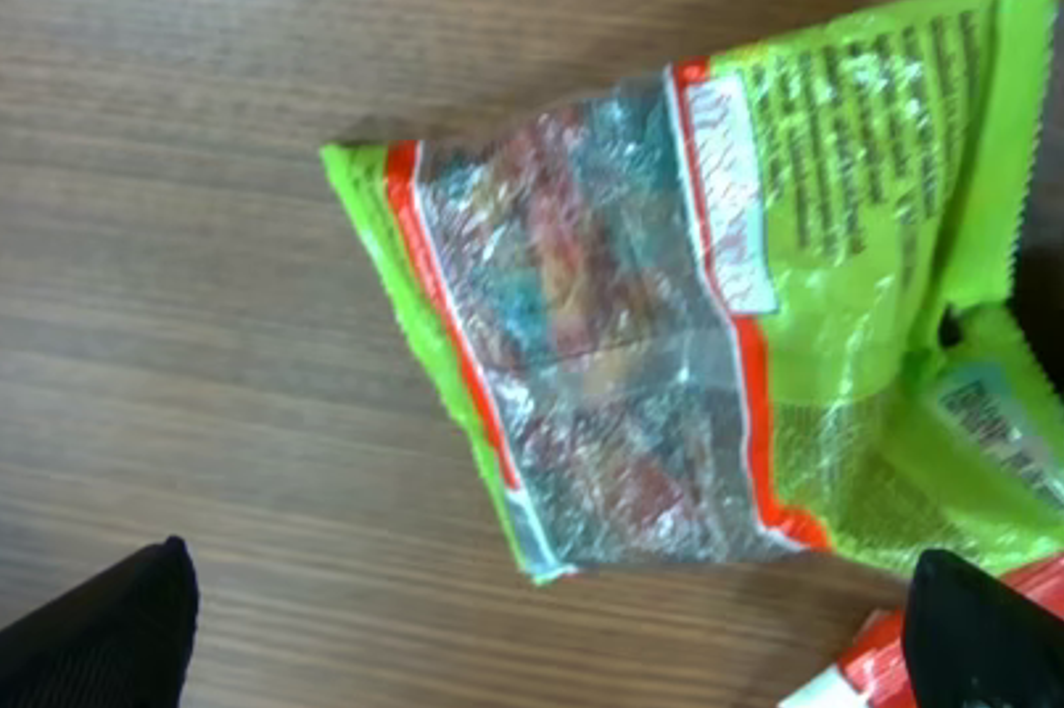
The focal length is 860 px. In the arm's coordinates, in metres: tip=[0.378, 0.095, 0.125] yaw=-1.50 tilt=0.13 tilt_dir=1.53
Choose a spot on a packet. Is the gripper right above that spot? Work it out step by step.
Packet: pixel (682, 265)
Spot straight below the gripper: (615, 242)
Error right in the picture ≈ 0.015 m
Error up in the picture ≈ -0.002 m
Picture right, in the arm's axes = (cos(yaw), sin(yaw)) = (cos(-1.50), sin(-1.50)) = (0.071, -0.997)
Picture up, in the arm's axes = (-sin(yaw), cos(yaw)) = (0.997, 0.071)
Move = error right × picture right + error up × picture up = 0.015 × (0.071, -0.997) + (-0.002) × (0.997, 0.071) = (-0.001, -0.015) m
Goal = tip + move = (0.378, 0.095) + (-0.001, -0.015) = (0.377, 0.080) m
Length of the move = √((-0.001)² + (-0.015)²) = 0.015 m
Lined up (within 0.02 m)? 0.015 < 0.02, so yes
